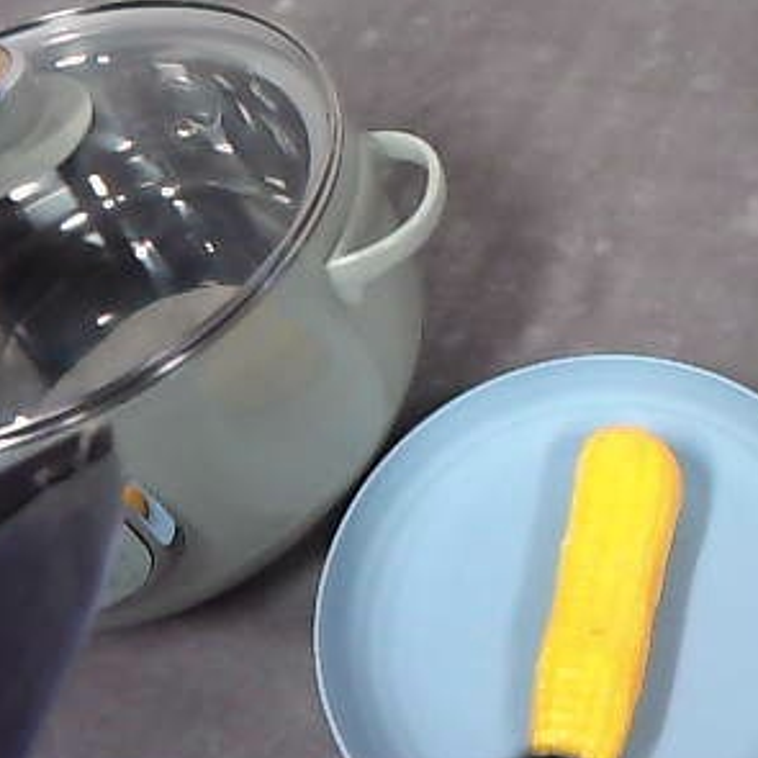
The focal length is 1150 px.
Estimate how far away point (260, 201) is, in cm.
53.8
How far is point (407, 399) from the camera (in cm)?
51.3
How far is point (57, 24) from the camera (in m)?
0.500
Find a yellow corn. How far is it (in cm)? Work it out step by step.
Pixel: (628, 481)
Edge pixels: (555, 587), (656, 606)
Span in pixels = √((656 − 555)² + (606 − 587)²) = 103 px
True span ≈ 3.5 cm
Distance from the camera = focal length × true span / span in pixels = 1150 × 3.5 / 103 = 39.1 cm
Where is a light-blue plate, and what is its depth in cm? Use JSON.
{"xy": [435, 597], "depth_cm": 43.9}
